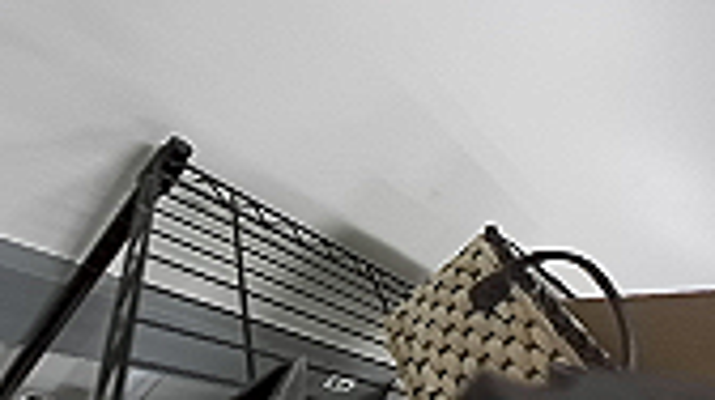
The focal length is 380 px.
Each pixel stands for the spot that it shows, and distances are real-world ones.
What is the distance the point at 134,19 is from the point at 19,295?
34.7 cm

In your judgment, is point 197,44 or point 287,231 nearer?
point 197,44

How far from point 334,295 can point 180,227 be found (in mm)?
279

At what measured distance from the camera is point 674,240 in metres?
0.920

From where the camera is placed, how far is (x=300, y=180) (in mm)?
524

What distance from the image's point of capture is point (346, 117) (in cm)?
49.5

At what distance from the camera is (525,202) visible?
2.268 feet

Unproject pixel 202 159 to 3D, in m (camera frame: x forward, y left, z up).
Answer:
(0.466, 0.184, 0.063)

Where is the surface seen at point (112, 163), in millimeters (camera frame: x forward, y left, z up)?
(435, 275, 54)

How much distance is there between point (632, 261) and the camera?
91.1 centimetres

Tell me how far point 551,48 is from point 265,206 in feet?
1.488

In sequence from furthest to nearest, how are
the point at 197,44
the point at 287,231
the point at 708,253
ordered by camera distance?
the point at 708,253 > the point at 287,231 > the point at 197,44

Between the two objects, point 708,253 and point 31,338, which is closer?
point 31,338

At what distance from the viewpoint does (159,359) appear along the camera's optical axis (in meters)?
0.570

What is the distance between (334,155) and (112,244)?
282 mm

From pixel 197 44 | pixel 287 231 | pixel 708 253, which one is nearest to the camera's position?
pixel 197 44

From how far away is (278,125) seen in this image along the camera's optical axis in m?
0.474

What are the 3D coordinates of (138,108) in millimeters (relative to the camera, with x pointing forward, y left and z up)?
(414, 233, 112)

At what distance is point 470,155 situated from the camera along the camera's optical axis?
23.40 inches

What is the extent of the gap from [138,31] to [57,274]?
0.302m

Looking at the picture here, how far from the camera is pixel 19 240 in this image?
1.471 feet

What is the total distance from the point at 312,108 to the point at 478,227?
384mm
